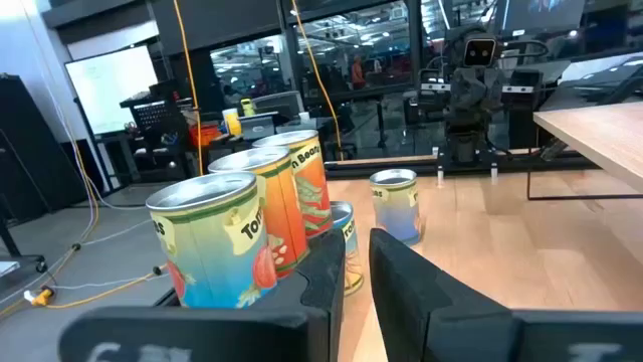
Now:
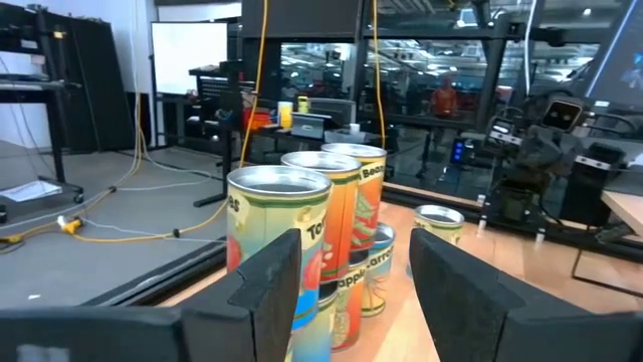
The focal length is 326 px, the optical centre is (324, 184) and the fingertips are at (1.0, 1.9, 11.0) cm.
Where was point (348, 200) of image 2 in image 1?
[286, 190]
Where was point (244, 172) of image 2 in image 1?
[167, 192]
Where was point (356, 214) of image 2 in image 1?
[303, 201]
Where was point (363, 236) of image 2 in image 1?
[318, 220]
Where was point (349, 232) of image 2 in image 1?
[298, 220]
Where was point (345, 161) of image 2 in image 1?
[274, 152]
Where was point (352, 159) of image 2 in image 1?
[281, 148]
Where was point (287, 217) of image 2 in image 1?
[215, 225]
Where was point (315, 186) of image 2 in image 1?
[239, 186]
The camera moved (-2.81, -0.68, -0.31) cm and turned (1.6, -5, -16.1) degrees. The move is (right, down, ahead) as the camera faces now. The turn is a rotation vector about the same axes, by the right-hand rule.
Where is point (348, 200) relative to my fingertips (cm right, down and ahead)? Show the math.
Match in image 1: (286, 190)
Lens distortion: small
Without the rotation = (286, 190) rotated by (-1.6, 5, 16.1) degrees = (313, 192)
Disparity in x = 313 - 348 = -35 px
Pixels from centre = 313 - 324 = -11 px
Depth = (focal length * move right - pixels from centre * move ahead) / disparity = (326 * (-2.81) - (-11) * (-0.31)) / (-35) = (-916.06 - 3.41) / (-35) = -919.47 / (-35) = 26.3 cm
Right of the camera = (x - centre x) * depth / focal length = (348 - 324) * 26.3 / 326 = 1.9 cm
Down from the camera = (y - centre y) * depth / focal length = (200 - 184) * 26.3 / 326 = 1.3 cm
Offset = (right, down, depth) - fingertips = (1.9, 1.3, 26.3) - (1.0, 1.9, 11.0) = (0.9, -0.6, 15.3) cm
Would the fingertips close on that exact spot? no
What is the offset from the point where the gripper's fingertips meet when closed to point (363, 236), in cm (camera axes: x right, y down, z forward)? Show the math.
Match in image 1: (318, 220)
Lens distortion: small
Without the rotation = (318, 220) rotated by (-1.6, 5, 16.1) degrees = (335, 230)
Disparity in x = 335 - 363 = -28 px
Pixels from centre = 335 - 324 = 11 px
Depth = (focal length * move right - pixels from centre * move ahead) / disparity = (326 * (-2.81) - 11 * (-0.31)) / (-28) = (-916.06 - (-3.41)) / (-28) = -912.65 / (-28) = 32.6 cm
Right of the camera = (x - centre x) * depth / focal length = (363 - 324) * 32.6 / 326 = 3.9 cm
Down from the camera = (y - centre y) * depth / focal length = (236 - 184) * 32.6 / 326 = 5.2 cm
Offset = (right, down, depth) - fingertips = (3.9, 5.2, 32.6) - (1.0, 1.9, 11.0) = (2.9, 3.3, 21.6) cm
Would the fingertips close on that exact spot? no
